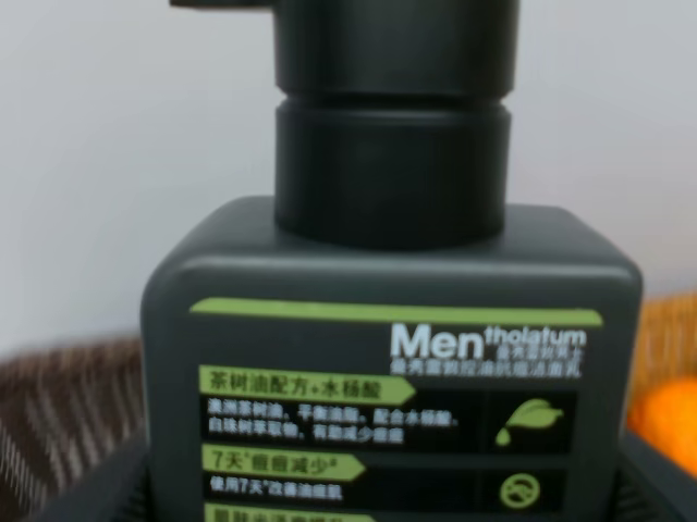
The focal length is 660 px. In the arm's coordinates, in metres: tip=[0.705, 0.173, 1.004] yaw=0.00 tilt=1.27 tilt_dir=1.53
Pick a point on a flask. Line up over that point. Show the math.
Flask: pixel (386, 359)
Going straight down, the gripper lands at: (371, 424)
Offset right in the image ~ -0.006 m (measured parallel to the ground, though from here the point appears right of the landing spot)
Offset up in the image ~ -0.027 m (measured parallel to the ground, though from here the point appears above the landing spot)
Image right, in the arm's axes = (cos(yaw), sin(yaw)) = (cos(0.00), sin(0.00)) = (1.000, 0.000)
Image up, in the arm's axes = (-sin(yaw), cos(yaw)) = (0.000, 1.000)
Move = offset right * image right + offset up * image up = -0.006 * (1.000, 0.000) + (-0.027) * (0.000, 1.000) = (-0.006, -0.027) m
New position = tip + move = (0.705, 0.173) + (-0.006, -0.027) = (0.699, 0.146) m
Length of the move = sqrt((-0.006)**2 + (-0.027)**2) = 0.028 m
Lined up before moving (within 0.02 m)? 0.028 >= 0.02, so no
